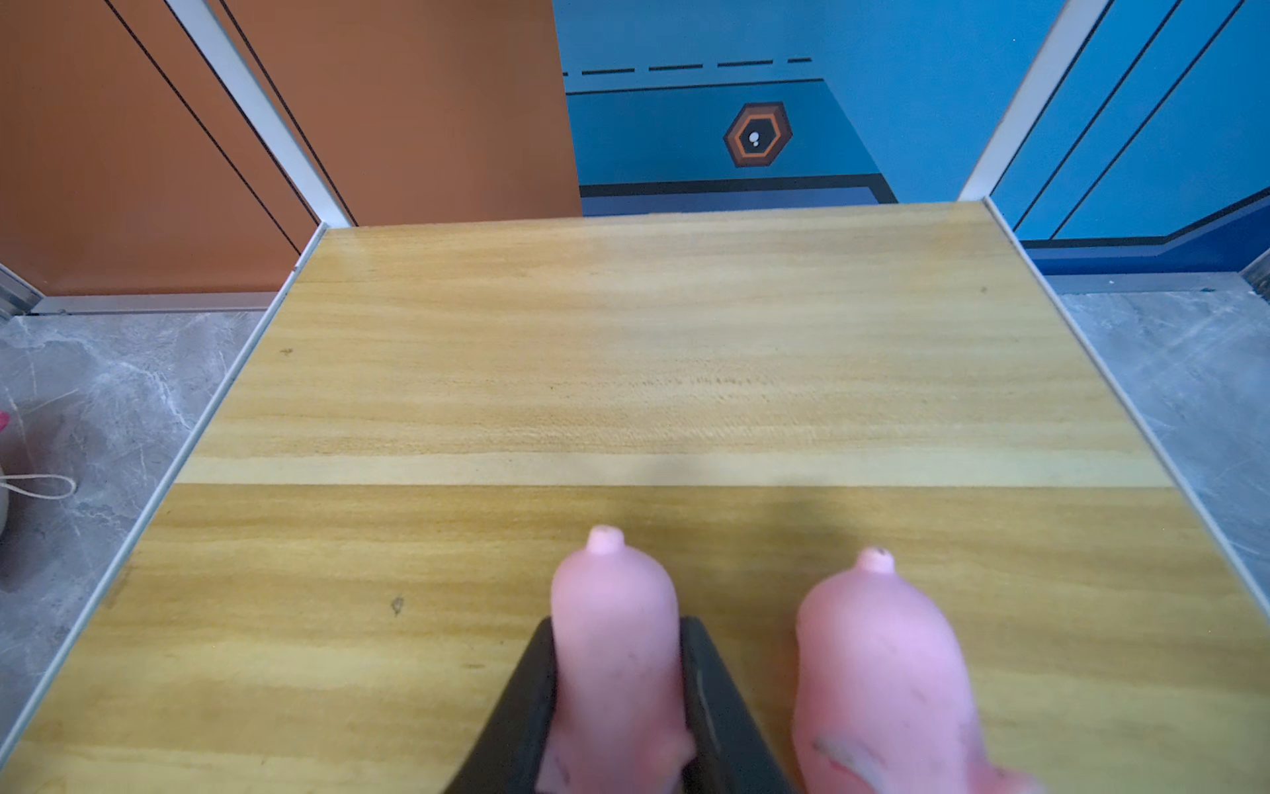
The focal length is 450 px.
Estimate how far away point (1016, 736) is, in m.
0.092
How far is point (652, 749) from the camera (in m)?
0.072
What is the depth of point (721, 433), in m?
0.134
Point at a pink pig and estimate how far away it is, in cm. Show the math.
Pixel: (610, 598)
Edge pixels: (555, 657), (679, 667)
Size in pixels = sqrt((679 - 555)^2 + (667 - 657)^2) = 124 px
True size: about 2.2 cm
Depth = focal length * true size / size in pixels = 450 * 2.2 / 124 = 8.0 cm
